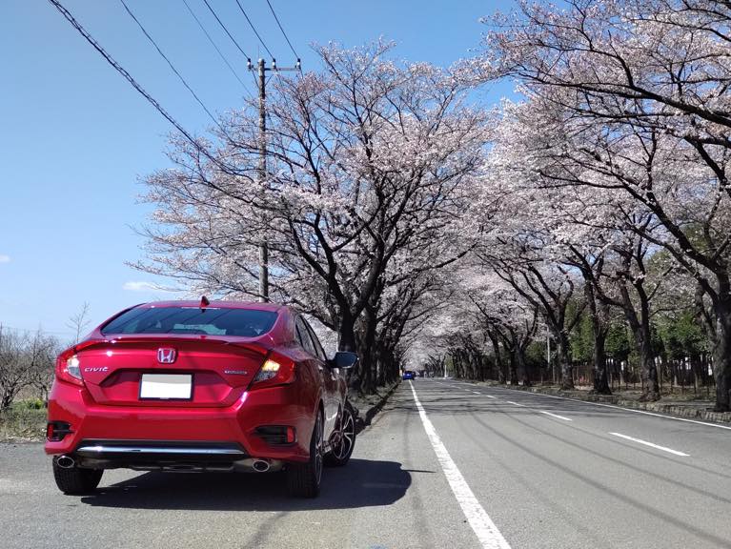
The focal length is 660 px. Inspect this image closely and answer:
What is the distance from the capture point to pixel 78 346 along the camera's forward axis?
504cm

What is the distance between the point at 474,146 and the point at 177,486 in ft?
54.2

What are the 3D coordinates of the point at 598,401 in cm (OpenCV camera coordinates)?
(911, 498, 2605)

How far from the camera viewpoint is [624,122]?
13.3 meters

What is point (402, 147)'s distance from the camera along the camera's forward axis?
61.8ft

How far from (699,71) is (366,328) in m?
14.9

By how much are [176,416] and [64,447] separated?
2.88 ft

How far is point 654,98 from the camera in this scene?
40.0ft

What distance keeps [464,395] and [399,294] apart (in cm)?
580

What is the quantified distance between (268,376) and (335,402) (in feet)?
7.15

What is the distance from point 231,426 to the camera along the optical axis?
15.7ft

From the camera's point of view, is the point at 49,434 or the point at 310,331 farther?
the point at 310,331

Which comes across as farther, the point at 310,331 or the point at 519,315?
the point at 519,315

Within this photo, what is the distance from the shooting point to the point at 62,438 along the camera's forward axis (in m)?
4.93

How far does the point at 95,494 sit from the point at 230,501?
3.85 feet

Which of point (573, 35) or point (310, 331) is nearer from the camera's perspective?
point (310, 331)

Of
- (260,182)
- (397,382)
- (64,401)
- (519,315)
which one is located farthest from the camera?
(397,382)

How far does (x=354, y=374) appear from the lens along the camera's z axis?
22672mm

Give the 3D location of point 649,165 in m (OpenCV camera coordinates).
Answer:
(8.10, -3.11, 18.97)

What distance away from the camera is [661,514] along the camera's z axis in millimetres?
5359

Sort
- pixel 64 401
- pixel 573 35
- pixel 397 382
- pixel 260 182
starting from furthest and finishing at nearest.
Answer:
pixel 397 382 → pixel 260 182 → pixel 573 35 → pixel 64 401

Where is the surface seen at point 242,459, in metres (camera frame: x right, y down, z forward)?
(-0.90, 1.35, 4.86)

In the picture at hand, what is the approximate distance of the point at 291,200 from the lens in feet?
60.9
